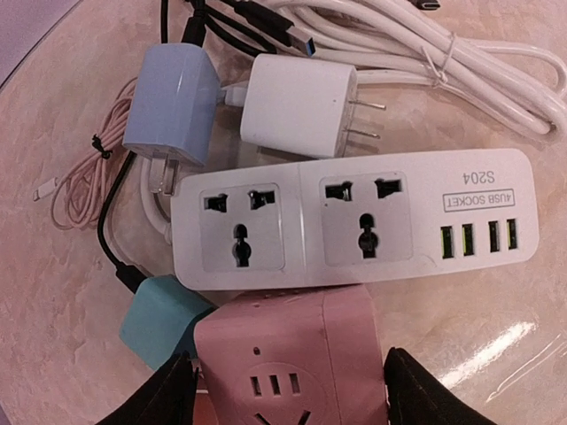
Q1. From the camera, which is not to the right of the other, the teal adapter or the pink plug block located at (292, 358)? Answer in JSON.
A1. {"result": "the teal adapter"}

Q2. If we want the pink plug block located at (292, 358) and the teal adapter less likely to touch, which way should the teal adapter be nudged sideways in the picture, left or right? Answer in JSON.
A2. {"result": "left"}

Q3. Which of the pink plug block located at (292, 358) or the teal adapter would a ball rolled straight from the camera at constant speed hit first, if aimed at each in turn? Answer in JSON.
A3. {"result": "the pink plug block"}

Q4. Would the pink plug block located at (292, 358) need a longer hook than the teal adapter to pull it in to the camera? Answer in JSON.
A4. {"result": "no"}

